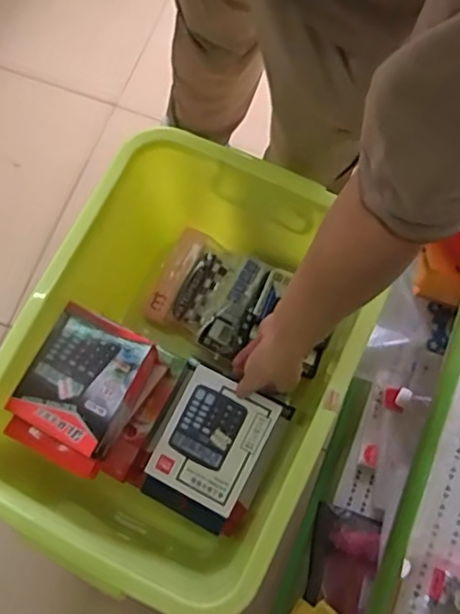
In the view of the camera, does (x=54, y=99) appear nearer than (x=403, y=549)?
No

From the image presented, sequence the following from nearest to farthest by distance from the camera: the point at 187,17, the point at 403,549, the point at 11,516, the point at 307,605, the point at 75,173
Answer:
the point at 11,516, the point at 403,549, the point at 187,17, the point at 307,605, the point at 75,173

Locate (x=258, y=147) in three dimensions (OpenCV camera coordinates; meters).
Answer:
(0.059, -0.332, 1.253)

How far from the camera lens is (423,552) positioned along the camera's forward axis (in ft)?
2.52

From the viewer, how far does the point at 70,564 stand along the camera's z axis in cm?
63.6

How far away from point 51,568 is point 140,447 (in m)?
0.65

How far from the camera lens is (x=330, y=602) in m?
1.02

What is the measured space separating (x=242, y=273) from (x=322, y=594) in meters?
0.57

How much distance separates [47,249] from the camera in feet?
4.66

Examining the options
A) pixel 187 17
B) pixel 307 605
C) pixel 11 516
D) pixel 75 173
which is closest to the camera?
pixel 11 516

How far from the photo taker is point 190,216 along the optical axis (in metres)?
0.93

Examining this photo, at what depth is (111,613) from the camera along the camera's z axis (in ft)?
4.07

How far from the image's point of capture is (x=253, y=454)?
2.424ft

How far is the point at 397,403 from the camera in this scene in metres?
1.11

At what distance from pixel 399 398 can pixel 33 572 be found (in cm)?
85.1

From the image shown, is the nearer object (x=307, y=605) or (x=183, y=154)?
(x=183, y=154)

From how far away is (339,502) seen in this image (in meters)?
1.10

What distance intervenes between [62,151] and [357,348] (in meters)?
1.08

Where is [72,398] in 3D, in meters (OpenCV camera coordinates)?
(-0.188, 0.109, 0.706)

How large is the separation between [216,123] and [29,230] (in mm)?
540

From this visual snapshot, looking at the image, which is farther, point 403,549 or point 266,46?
point 403,549

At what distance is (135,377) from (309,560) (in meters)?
0.56

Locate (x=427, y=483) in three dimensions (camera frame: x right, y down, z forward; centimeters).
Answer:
(25.7, 23.1, 79.1)
